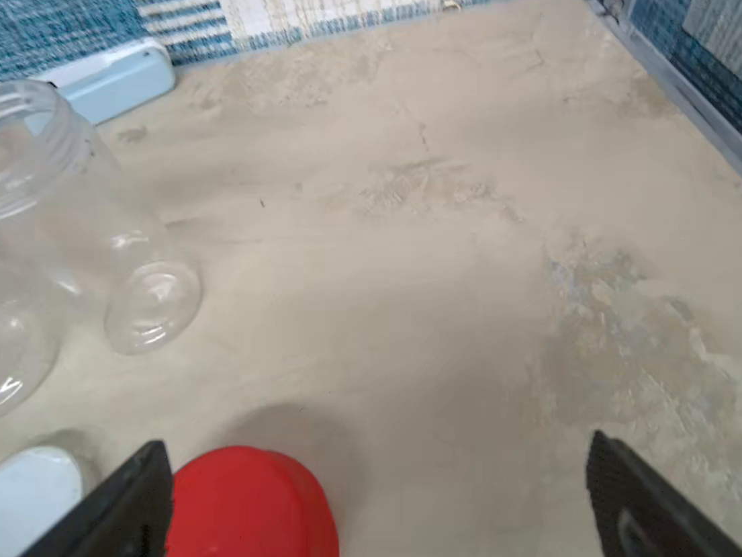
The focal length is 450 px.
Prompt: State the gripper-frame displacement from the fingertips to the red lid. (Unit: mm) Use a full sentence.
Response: To bring the fingertips to the red lid, the gripper must move 44 millimetres left, 74 millimetres down and 26 millimetres forward.

